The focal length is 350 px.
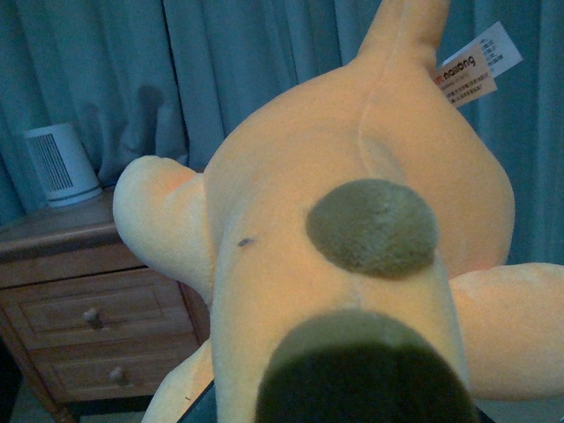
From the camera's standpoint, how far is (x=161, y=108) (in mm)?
837

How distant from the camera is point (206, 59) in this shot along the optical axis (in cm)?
79.7

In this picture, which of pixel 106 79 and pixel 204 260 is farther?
pixel 106 79

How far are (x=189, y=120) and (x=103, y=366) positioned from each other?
0.590m

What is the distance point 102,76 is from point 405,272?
0.957 m

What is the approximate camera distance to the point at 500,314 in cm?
9.6

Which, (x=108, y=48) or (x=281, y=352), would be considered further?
(x=108, y=48)

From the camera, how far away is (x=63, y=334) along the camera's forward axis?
0.738 meters

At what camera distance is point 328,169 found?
7.6 cm

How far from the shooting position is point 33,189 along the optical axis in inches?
35.66

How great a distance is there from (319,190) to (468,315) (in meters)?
0.061

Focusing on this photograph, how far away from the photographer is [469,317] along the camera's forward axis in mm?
96

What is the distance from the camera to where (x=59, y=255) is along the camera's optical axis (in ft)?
2.165

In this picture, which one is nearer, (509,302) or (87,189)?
(509,302)

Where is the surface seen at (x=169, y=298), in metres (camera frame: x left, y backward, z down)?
(0.221, -0.688, 0.163)

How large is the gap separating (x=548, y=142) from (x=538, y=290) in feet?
2.540

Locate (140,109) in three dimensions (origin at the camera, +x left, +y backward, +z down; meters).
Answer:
(0.338, -0.834, -0.253)

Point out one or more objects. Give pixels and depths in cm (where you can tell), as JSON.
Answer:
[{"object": "paper tag", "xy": [471, 67]}, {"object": "orange-yellow plush animal", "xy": [292, 203], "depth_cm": 6.9}]
